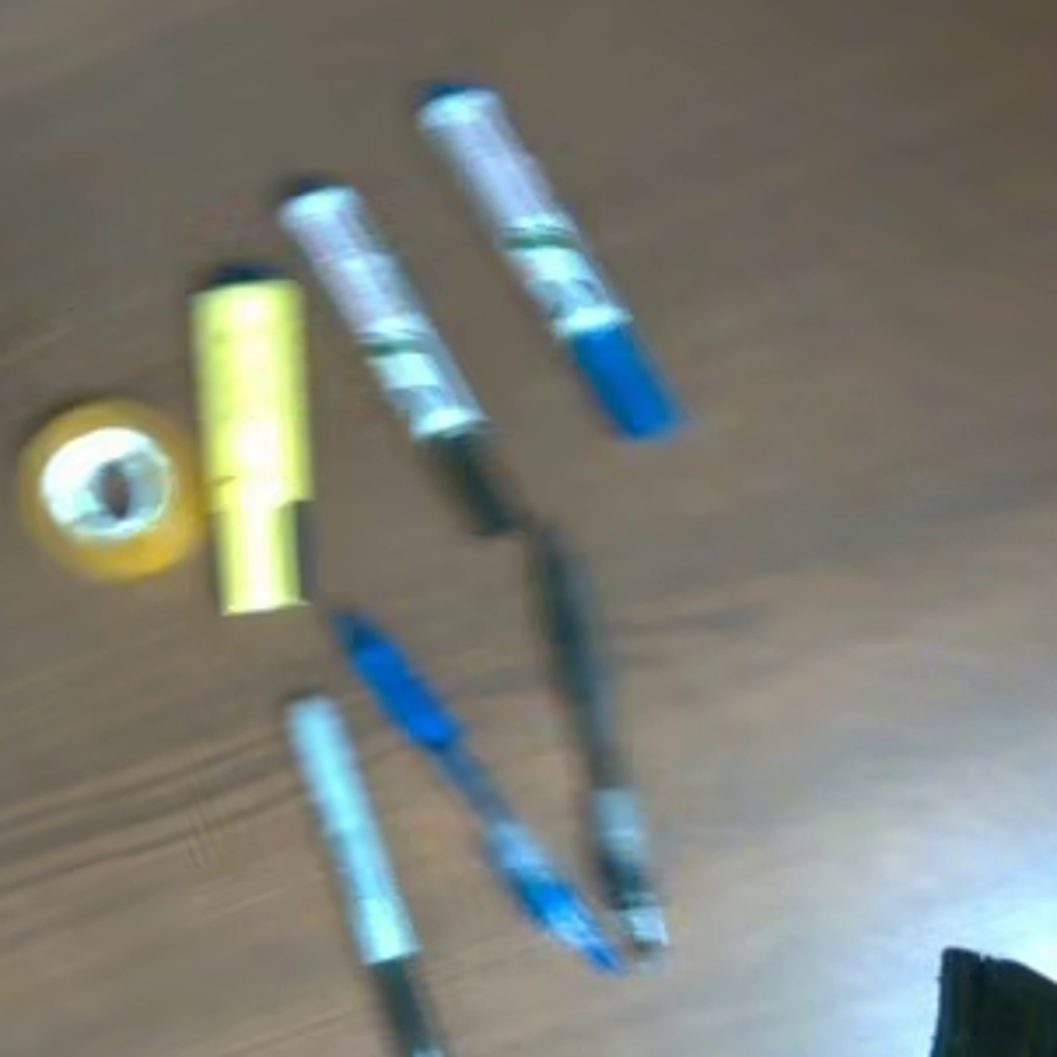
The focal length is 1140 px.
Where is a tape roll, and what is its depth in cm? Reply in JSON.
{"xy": [110, 481], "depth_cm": 38.8}
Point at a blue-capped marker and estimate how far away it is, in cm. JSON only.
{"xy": [467, 127], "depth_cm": 38.3}
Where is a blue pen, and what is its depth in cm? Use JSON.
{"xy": [404, 694], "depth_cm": 36.7}
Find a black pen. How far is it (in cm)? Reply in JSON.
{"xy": [383, 929], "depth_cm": 35.8}
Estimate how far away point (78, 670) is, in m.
0.385
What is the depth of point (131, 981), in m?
0.372
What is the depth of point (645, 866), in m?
0.363
